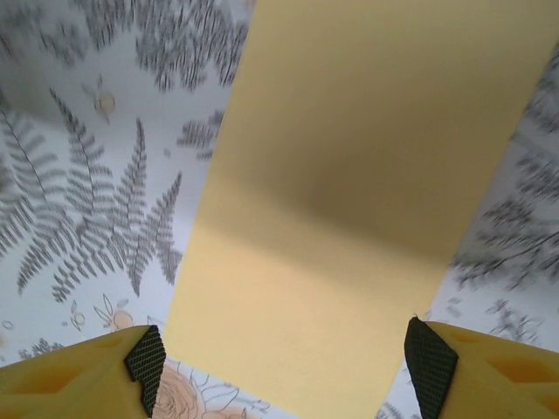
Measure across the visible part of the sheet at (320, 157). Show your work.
Actual size ≈ 10.0 cm
Edges: (226, 112), (466, 227)
Apparent size = √((466 − 226)² + (227 − 112)²) = 266 px
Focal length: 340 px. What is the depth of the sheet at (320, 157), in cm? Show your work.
Distance = focal length × actual size / apparent size = 340 × 10.0 / 266 = 12.8 cm
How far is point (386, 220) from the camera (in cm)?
12.9
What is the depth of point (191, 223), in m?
0.145
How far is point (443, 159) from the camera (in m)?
0.121
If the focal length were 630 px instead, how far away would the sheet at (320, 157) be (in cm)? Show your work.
Distance = focal length × actual size / apparent size = 630 × 10.0 / 266 = 23.7 cm
